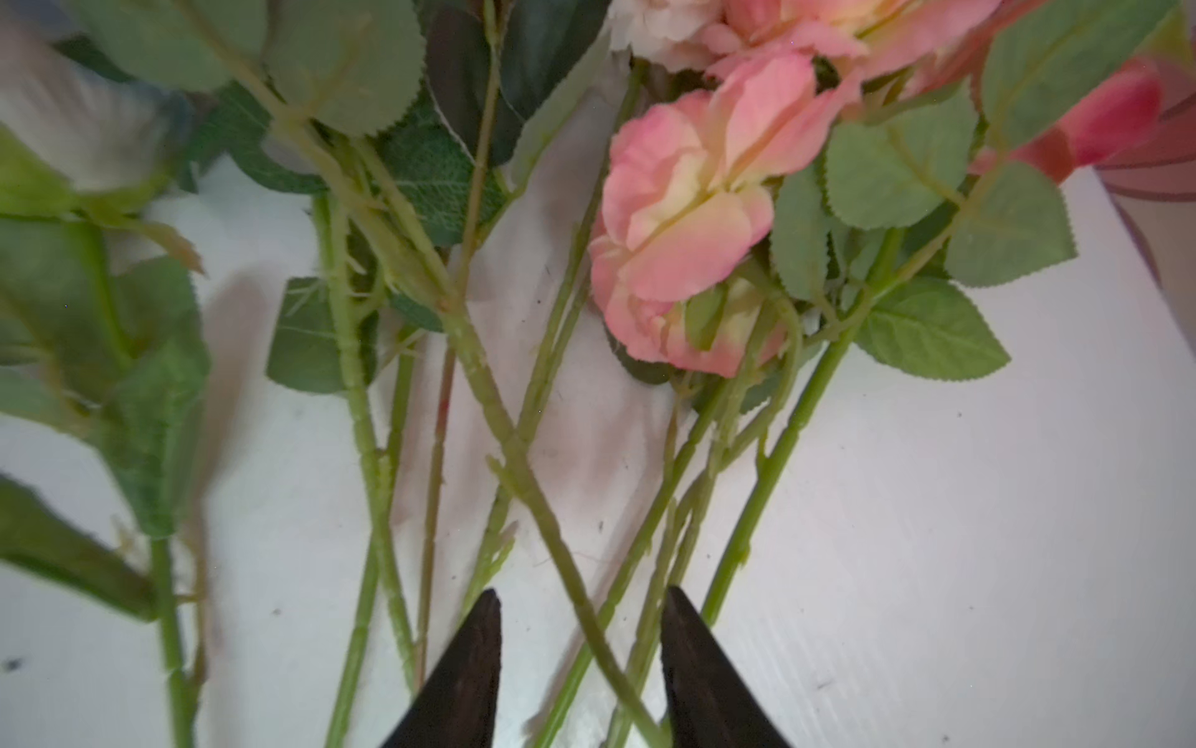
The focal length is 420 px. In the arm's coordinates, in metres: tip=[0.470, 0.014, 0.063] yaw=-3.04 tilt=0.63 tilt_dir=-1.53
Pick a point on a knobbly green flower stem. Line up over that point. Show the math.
Knobbly green flower stem: pixel (346, 692)
Where the gripper would land: (563, 557)
Gap right in the picture ≈ -0.067 m
Gap up in the picture ≈ -0.036 m
Picture right, in the arm's axes = (cos(yaw), sin(yaw)) = (cos(-3.04), sin(-3.04)) = (-0.995, -0.101)
Picture up, in the arm's axes = (-sin(yaw), cos(yaw)) = (0.101, -0.995)
Move = gap right × picture right + gap up × picture up = -0.067 × (-0.995, -0.101) + (-0.036) × (0.101, -0.995) = (0.063, 0.043) m
Target = tip + move = (0.470, 0.014) + (0.063, 0.043) = (0.533, 0.057) m
Length of the move = √(0.063² + 0.043²) = 0.076 m
Lined up before moving (within 0.02 m)? 0.076 ≥ 0.02, so no
